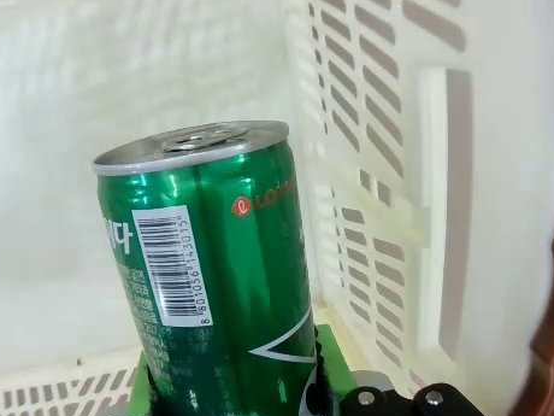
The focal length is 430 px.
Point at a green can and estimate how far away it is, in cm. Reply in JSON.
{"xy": [200, 199], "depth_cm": 9.3}
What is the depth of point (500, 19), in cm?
7.3
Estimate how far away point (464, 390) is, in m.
0.128
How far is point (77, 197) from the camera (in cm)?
23.8
